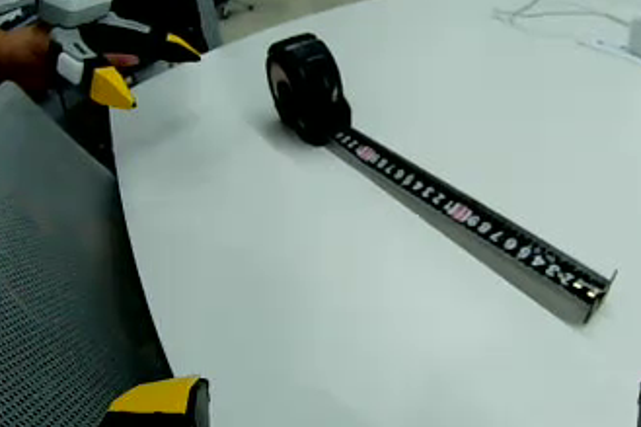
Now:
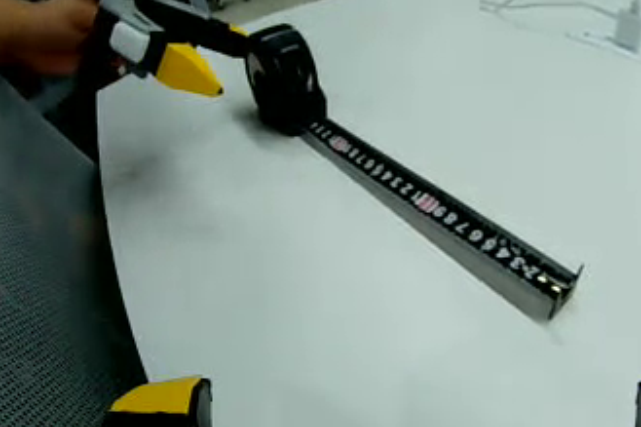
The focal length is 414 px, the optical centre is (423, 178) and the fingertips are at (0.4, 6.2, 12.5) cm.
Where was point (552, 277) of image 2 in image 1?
[587, 283]
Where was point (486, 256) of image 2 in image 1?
[521, 264]
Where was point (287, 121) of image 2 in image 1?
[312, 131]
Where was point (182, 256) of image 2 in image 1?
[202, 262]
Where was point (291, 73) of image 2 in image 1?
[317, 83]
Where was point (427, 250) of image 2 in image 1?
[459, 257]
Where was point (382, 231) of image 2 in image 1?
[411, 238]
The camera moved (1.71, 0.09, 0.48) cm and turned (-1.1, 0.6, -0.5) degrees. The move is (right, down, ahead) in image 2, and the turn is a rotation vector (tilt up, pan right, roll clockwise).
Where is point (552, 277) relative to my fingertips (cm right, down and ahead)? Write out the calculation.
In image 1: (587, 283)
Lens distortion: too large to triangulate
Depth by eye ≈ 19.7 cm
Right of the camera ≈ 6.5 cm
Down from the camera ≈ 5.0 cm
Offset = (right, down, depth) - fingertips = (6.5, 5.0, 19.7) - (0.4, 6.2, 12.5) = (6.1, -1.2, 7.2) cm
Is that point where the fingertips would close? no
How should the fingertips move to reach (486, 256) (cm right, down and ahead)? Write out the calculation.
In image 1: (521, 264)
Lens distortion: too large to triangulate
Depth by eye ≈ 21.3 cm
Right of the camera = (x - centre x) · depth / focal length = (486 - 423) · 21.3 / 414 = 3.2 cm
Down from the camera = (y - centre y) · depth / focal length = (256 - 178) · 21.3 / 414 = 4.0 cm
Offset = (right, down, depth) - fingertips = (3.2, 4.0, 21.3) - (0.4, 6.2, 12.5) = (2.8, -2.2, 8.8) cm
Is that point where the fingertips would close? no
